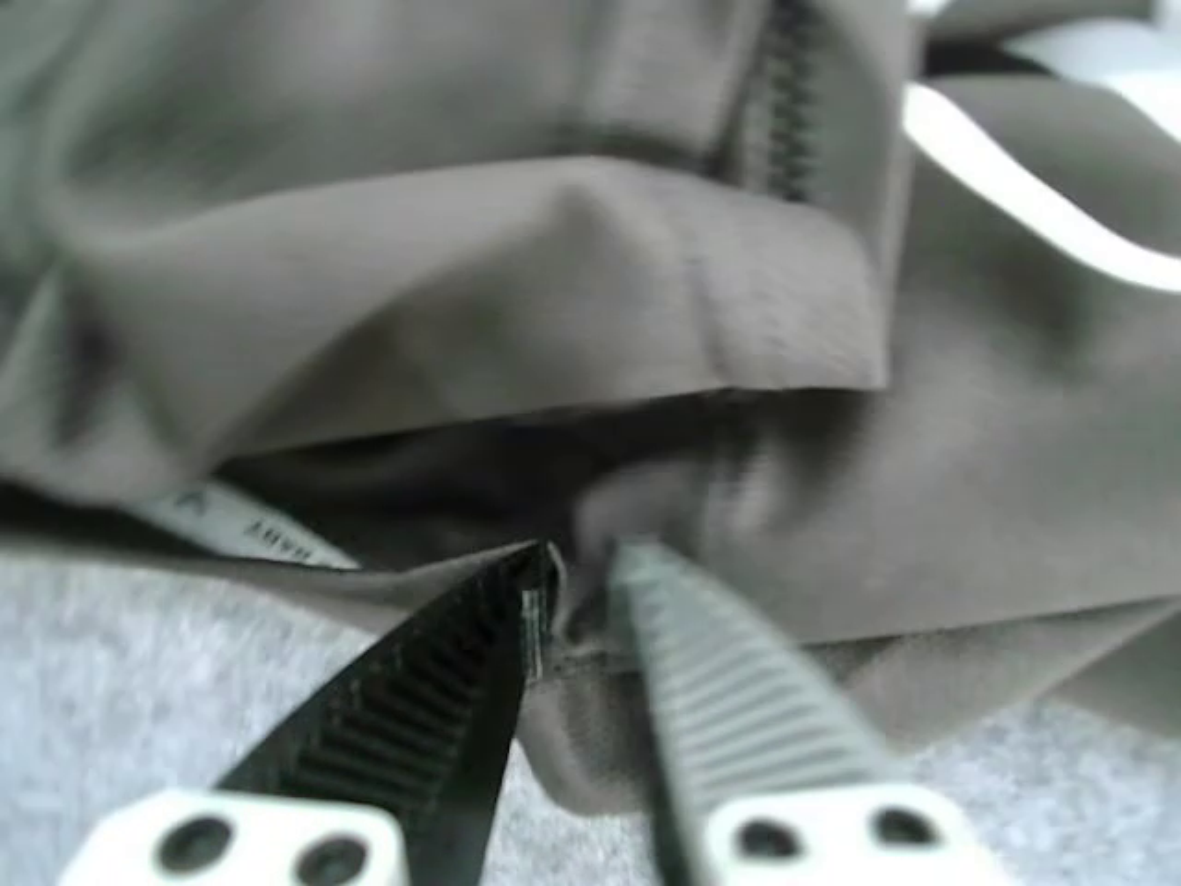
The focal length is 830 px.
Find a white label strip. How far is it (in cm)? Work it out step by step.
Position in the image: (211, 515)
Opposite edges: (232, 556), (257, 500)
Size in pixels = √((257 - 232)² + (556 - 500)²) = 61 px
True size ≈ 1.1 cm
Depth = focal length × true size / size in pixels = 830 × 1.1 / 61 = 15.0 cm
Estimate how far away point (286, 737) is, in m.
0.086
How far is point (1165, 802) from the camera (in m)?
0.153
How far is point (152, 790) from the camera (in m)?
0.156
